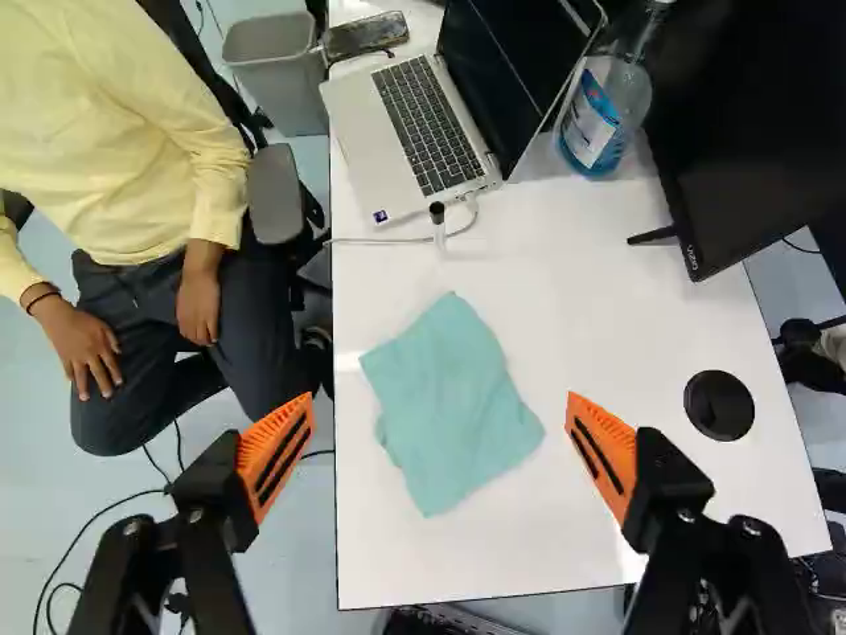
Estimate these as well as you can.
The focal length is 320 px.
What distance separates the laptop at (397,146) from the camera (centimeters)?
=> Roughly 51.7 cm.
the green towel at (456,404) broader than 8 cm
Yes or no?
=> Yes.
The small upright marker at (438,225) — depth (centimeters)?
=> Roughly 39.2 cm.
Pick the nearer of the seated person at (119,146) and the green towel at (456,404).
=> The green towel.
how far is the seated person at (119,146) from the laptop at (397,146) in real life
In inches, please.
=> Roughly 17.9 in.
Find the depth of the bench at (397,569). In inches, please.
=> Roughly 15.0 in.
